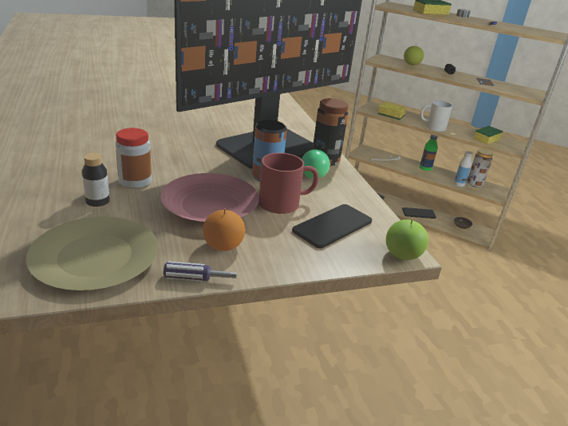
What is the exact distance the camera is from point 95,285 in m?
0.75

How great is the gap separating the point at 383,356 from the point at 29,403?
3.273 feet

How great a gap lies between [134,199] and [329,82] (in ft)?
1.93

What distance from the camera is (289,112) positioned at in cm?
148.5

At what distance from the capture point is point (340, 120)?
1.14 m

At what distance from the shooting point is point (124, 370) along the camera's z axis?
142.3 centimetres

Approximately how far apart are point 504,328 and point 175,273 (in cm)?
134.3

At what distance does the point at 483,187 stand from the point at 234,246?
1.57m

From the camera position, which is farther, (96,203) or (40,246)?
(96,203)

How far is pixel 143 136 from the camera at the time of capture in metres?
0.99

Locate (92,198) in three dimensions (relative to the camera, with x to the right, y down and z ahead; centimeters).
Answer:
(-35.9, -2.8, 95.0)

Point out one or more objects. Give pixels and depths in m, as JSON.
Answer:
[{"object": "phone", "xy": [331, 226], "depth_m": 0.965}, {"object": "mug", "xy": [283, 183], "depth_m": 0.966}, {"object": "bottle", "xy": [95, 180], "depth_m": 0.932}, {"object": "ball", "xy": [316, 162], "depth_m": 1.099}]

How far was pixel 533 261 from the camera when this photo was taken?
6.857 feet

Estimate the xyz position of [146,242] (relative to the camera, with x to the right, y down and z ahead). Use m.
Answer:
(-0.233, 0.049, 0.860)

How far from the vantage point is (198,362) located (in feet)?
4.83

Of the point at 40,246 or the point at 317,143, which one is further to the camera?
the point at 317,143

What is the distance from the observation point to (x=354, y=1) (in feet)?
3.99
